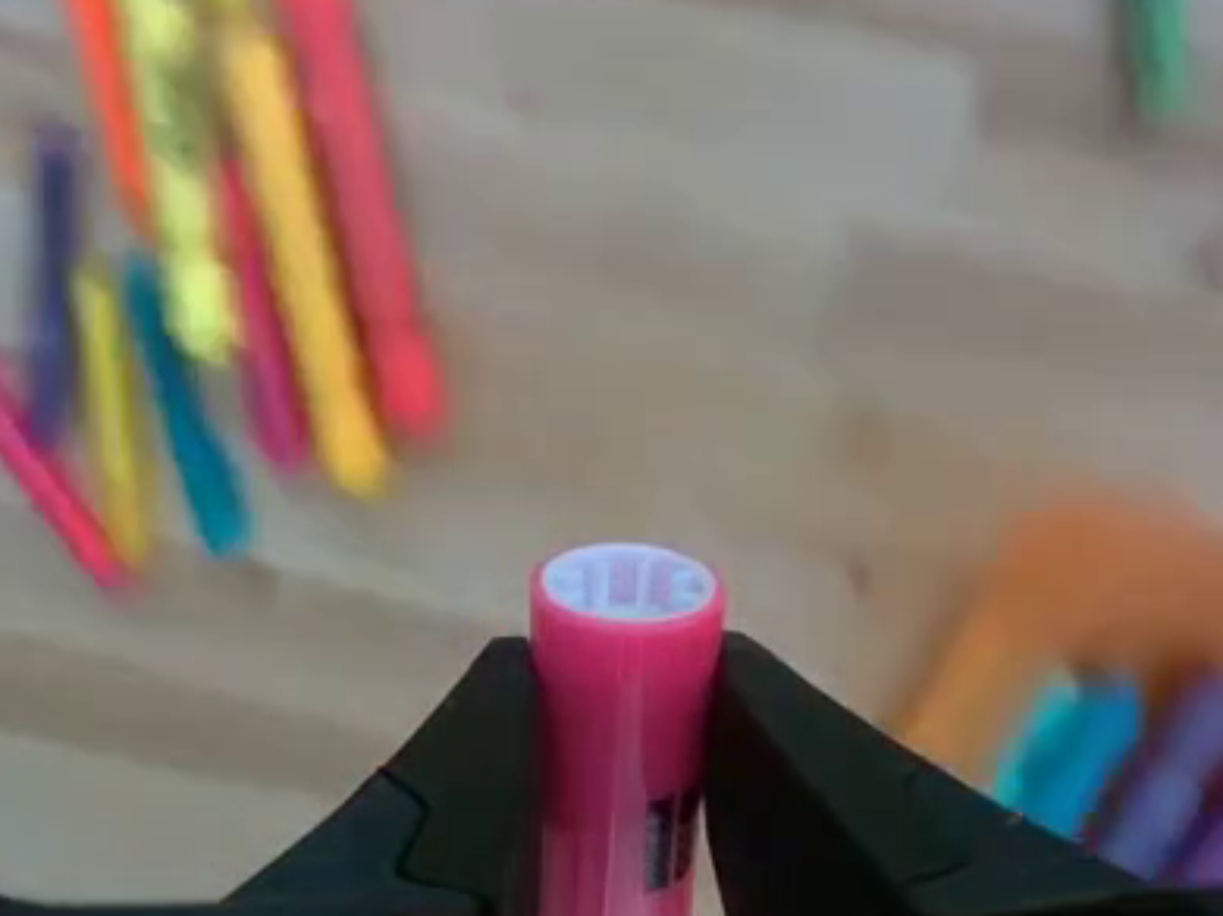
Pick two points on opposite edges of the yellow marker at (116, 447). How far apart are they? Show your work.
True span ≈ 8.7 cm
Edge pixels: (95, 264), (130, 566)
Span in the image = √((130 - 95)² + (566 - 264)²) = 304 px
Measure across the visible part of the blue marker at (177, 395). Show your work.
True span ≈ 8.7 cm
Edge pixels: (127, 261), (236, 551)
Span in the image = √((236 - 127)² + (551 - 261)²) = 310 px
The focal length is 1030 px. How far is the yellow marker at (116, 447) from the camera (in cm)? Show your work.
Depth = focal length · true span / span in the image = 1030 · 8.7 / 304 = 29.5 cm
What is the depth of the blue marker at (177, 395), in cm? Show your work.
Depth = focal length · true span / span in the image = 1030 · 8.7 / 310 = 28.9 cm
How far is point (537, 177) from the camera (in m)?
0.27
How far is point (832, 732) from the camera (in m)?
0.08
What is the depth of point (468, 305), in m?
0.28
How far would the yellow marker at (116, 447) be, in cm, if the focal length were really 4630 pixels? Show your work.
Depth = focal length · true span / span in the image = 4630 · 8.7 / 304 = 132.5 cm
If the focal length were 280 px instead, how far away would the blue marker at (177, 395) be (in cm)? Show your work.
Depth = focal length · true span / span in the image = 280 · 8.7 / 310 = 7.9 cm
